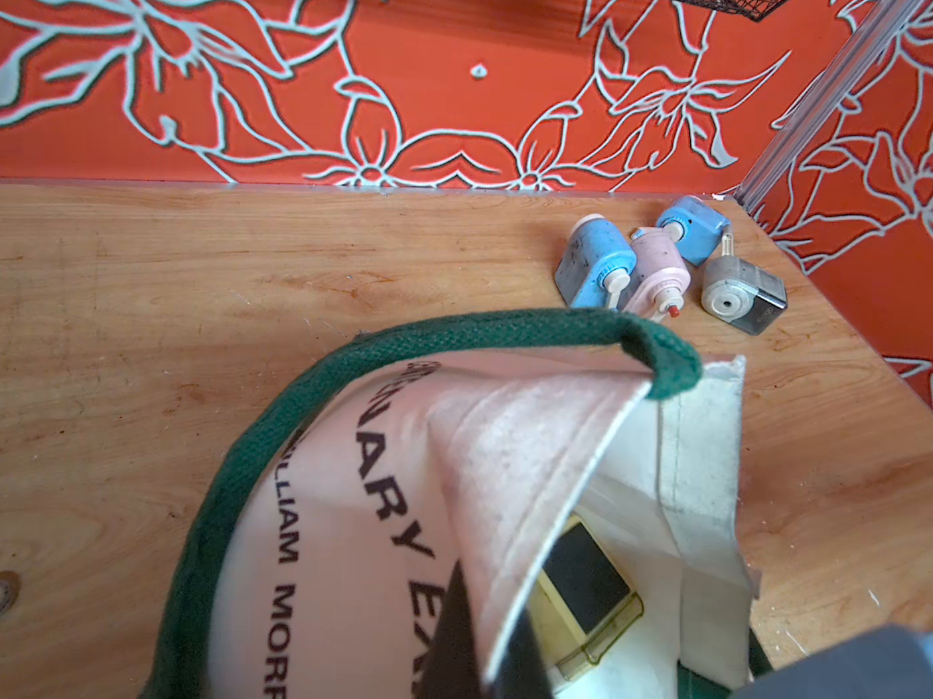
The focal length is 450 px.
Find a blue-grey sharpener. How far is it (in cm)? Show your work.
Pixel: (598, 261)
Endpoints: (564, 252), (630, 278)
Apparent size = sqrt((630 - 564)^2 + (278 - 252)^2) = 71 px
Actual size ≈ 7.6 cm
Distance from the camera = focal length * actual size / apparent size = 450 * 7.6 / 71 = 48.2 cm
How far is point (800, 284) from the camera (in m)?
0.665
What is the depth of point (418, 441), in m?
0.107
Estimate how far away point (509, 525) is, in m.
0.081
